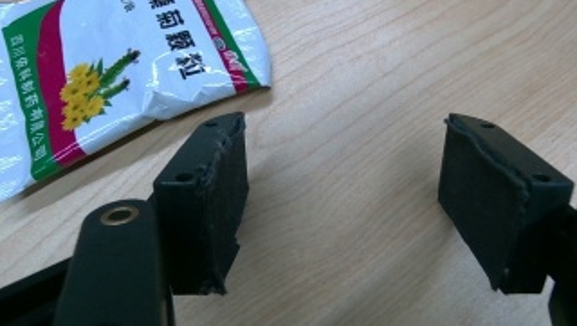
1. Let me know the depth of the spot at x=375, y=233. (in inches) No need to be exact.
Its depth is about 4 in.
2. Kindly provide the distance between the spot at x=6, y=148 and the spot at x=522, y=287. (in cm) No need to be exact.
Straight line: 13 cm.
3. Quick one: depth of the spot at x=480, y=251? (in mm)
That's 76 mm.
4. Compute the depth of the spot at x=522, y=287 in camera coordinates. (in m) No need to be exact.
Approximately 0.07 m.
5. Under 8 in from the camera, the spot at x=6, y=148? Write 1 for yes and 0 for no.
1
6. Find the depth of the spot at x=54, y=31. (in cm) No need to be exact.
It's roughly 12 cm from the lens.
